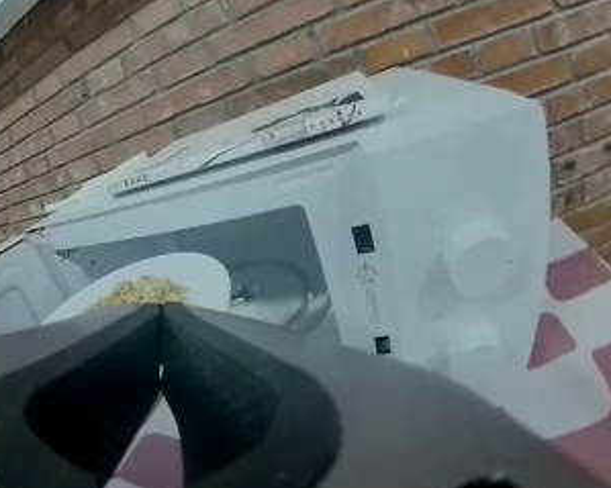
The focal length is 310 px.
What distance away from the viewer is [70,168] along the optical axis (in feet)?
1.984

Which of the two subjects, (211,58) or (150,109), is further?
(150,109)

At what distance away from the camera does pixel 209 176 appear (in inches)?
8.23

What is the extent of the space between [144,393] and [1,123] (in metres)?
0.975

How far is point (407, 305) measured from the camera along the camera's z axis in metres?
0.210

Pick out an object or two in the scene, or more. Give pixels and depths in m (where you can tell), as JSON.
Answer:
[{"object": "plate", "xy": [193, 274]}, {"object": "microwave", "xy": [436, 219], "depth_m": 0.176}]

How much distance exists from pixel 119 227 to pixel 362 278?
20.0 centimetres

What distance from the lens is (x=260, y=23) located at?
0.436 m

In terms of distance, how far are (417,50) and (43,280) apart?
0.622m

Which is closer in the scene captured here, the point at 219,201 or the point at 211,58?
the point at 219,201

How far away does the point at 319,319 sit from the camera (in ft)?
1.193

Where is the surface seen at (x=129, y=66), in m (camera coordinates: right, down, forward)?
(-0.327, -0.346, 0.469)

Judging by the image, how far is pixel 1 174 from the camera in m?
0.633

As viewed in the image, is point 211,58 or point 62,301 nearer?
point 62,301

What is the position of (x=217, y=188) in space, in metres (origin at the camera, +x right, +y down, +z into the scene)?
(-0.059, -0.037, 0.209)

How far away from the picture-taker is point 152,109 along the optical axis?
20.44 inches

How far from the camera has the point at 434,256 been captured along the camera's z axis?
18.8 cm
